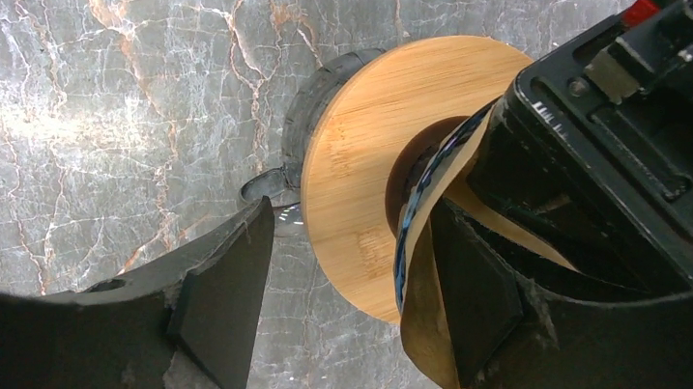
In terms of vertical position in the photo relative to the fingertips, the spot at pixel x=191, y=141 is further up.
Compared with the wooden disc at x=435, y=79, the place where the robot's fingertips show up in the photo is lower.
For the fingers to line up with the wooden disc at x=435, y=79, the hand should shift 1.2 in to the right.
